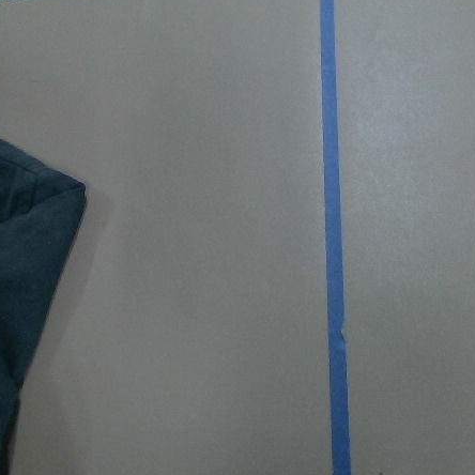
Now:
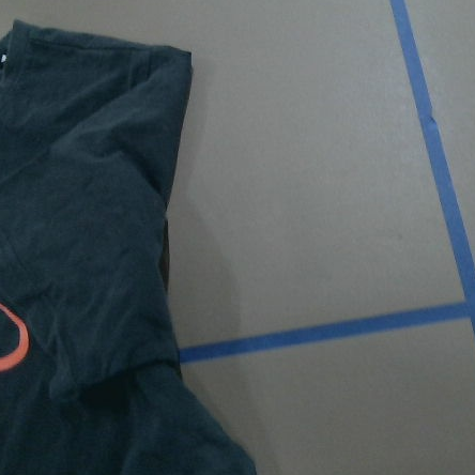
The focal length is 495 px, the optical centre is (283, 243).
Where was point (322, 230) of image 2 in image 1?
[194, 457]
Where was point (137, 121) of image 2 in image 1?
[2, 272]
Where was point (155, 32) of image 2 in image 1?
[52, 144]
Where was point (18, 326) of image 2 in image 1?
out of view
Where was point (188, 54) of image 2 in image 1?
[82, 187]
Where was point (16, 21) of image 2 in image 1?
out of view
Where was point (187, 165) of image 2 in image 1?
[57, 331]
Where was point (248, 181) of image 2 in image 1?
[122, 371]
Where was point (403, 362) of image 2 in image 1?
out of view
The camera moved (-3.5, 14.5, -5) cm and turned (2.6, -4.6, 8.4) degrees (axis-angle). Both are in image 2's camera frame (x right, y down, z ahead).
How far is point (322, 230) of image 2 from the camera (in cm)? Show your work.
Match in image 1: (194, 457)
Lens distortion: small
Without the rotation = (194, 457) rotated by (-2.6, 4.6, -8.4) degrees = (267, 490)
Parallax in y = 490 − 230 = 260 px
Pixels from centre = 490 − 243 = 247 px
Depth = (focal length × move down − pixels from centre × move ahead) / parallax = (495 × 14.5 − 247 × (-5)) / 260 = (7177.5 − (-1235)) / 260 = 8412.5 / 260 = 32.4 cm
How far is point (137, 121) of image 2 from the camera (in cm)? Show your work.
Match in image 1: (2, 272)
Lens distortion: small
Without the rotation = (2, 272) rotated by (-2.6, 4.6, -8.4) degrees = (59, 329)
Parallax in y = 329 − 121 = 208 px
Pixels from centre = 329 − 243 = 86 px
Depth = (focal length × move down − pixels from centre × move ahead) / parallax = (495 × 14.5 − 86 × (-5)) / 208 = (7177.5 − (-430)) / 208 = 7607.5 / 208 = 36.6 cm
